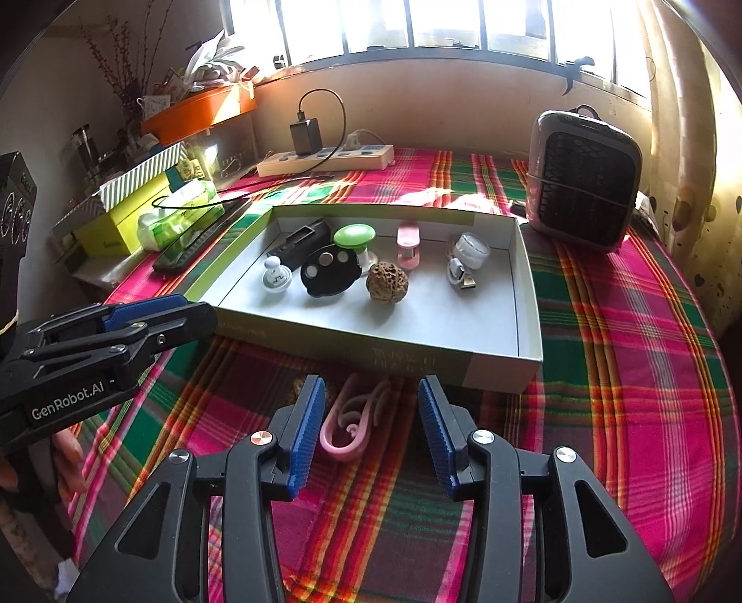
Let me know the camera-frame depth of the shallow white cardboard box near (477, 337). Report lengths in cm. approx. 17.5 cm
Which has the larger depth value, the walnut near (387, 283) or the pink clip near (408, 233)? the pink clip
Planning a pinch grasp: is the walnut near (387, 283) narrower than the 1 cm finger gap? no
